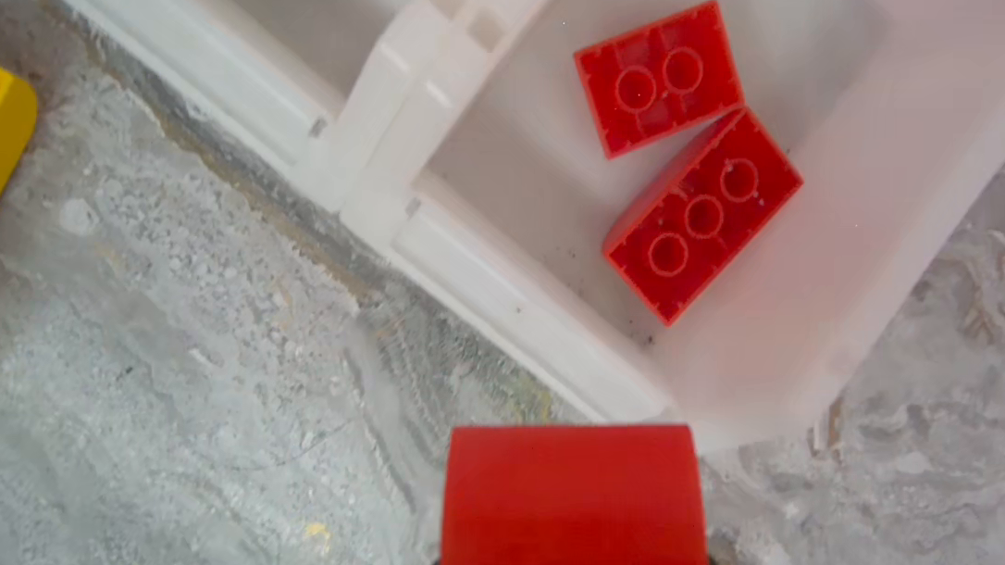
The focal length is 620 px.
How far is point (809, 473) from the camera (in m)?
0.25
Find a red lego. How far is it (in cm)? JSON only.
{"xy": [571, 547], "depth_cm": 7.2}
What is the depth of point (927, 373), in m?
0.25
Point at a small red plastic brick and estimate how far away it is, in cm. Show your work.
Position in the image: (657, 77)
Edge pixels: (589, 107), (731, 52)
Apparent size = sqrt((731 - 589)^2 + (107 - 52)^2) = 152 px
True size: about 4.7 cm
Distance = focal length * true size / apparent size = 620 * 4.7 / 152 = 19.2 cm
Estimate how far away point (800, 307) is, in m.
0.17
